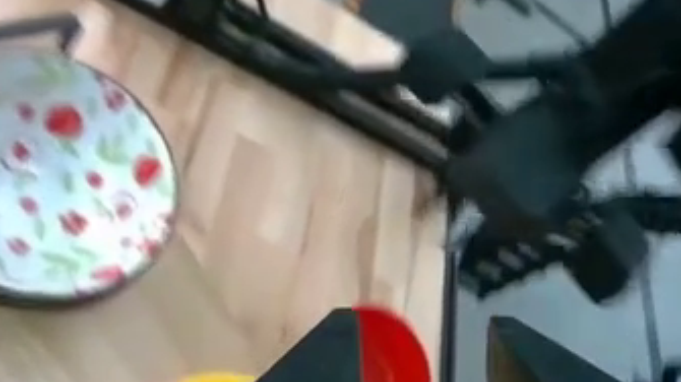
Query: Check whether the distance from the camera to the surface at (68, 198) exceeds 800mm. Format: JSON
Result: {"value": false}
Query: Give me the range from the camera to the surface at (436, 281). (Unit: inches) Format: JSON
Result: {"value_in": 29.0}
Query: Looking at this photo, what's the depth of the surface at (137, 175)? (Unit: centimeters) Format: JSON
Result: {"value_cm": 35.1}
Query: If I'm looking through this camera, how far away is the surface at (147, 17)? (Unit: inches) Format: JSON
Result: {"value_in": 26.8}
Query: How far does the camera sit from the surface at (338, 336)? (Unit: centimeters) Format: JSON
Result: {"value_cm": 9.5}
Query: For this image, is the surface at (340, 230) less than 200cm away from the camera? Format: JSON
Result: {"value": true}
